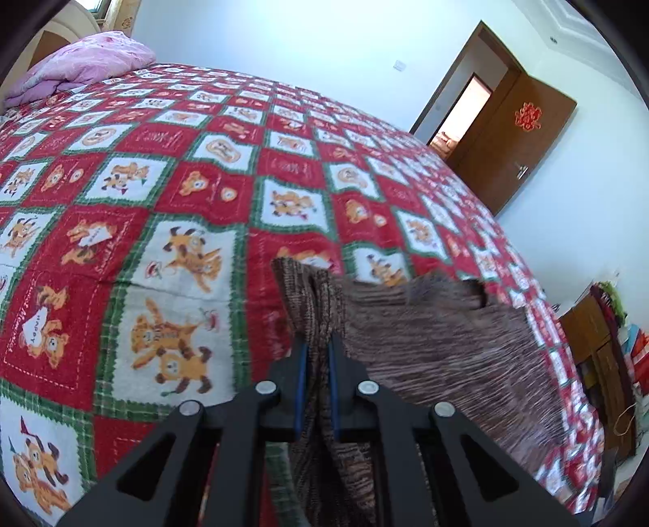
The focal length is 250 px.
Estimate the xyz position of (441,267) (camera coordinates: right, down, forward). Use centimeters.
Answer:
(16.2, -1.2, 29.6)

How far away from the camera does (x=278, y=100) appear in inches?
21.51

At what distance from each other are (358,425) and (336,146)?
467 mm

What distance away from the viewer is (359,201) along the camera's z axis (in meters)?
0.309

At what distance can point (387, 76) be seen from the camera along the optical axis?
4.920ft

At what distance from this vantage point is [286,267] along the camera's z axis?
13.8 centimetres

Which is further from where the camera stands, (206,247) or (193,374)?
(206,247)

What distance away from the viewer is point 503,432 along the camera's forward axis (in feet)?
0.470

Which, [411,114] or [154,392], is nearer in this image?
[154,392]

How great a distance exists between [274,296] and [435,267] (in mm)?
213

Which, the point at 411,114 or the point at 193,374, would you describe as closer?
the point at 193,374

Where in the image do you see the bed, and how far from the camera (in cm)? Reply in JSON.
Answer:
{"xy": [162, 183], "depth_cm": 19.9}

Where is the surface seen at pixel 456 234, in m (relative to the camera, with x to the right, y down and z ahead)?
(0.253, -0.077, 0.399)

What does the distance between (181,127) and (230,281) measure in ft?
0.925

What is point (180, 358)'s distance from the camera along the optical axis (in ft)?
0.400

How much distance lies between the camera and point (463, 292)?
0.259 metres

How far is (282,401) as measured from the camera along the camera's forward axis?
73mm

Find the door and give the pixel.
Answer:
(515,134)

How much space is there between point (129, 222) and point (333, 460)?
0.705ft
